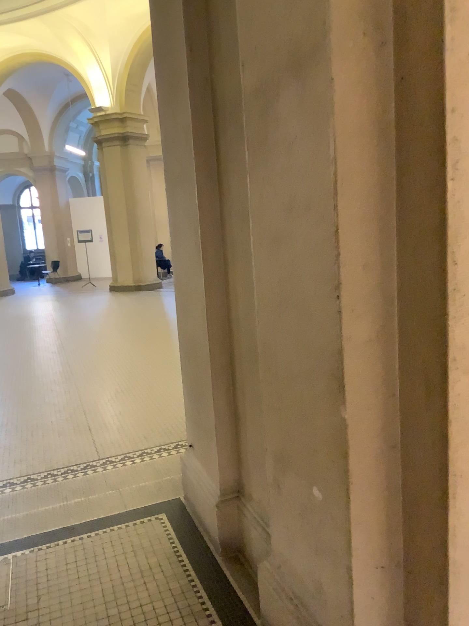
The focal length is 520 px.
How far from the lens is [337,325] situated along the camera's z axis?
4.44 ft

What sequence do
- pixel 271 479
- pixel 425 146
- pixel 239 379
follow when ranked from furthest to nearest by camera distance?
pixel 239 379, pixel 271 479, pixel 425 146

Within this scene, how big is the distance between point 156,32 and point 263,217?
1.32m

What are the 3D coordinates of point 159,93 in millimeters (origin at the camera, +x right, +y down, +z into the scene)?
(-364, -1037, 2531)

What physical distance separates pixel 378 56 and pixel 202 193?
113 cm

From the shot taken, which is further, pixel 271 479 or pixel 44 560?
pixel 44 560

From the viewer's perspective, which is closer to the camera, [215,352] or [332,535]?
[332,535]

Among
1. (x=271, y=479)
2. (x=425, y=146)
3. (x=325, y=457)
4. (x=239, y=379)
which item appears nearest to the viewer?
(x=425, y=146)

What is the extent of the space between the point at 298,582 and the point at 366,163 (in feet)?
4.35

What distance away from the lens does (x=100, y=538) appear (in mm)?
2611

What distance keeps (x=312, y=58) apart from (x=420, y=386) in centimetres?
85

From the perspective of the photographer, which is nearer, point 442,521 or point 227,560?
point 442,521

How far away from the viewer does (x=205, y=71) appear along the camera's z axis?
222 cm

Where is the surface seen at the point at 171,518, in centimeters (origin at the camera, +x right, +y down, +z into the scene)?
(-33, 112, 274)

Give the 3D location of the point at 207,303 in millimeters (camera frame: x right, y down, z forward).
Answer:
(-115, -13, 2324)

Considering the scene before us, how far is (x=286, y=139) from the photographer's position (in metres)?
1.46

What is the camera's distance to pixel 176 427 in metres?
4.04

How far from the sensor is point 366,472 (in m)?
1.39

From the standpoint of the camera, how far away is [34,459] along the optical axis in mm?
3594

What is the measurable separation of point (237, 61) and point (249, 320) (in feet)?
3.18

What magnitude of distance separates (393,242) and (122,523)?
214cm

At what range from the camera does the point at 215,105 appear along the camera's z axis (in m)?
2.19

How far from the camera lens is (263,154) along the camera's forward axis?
1.61 m
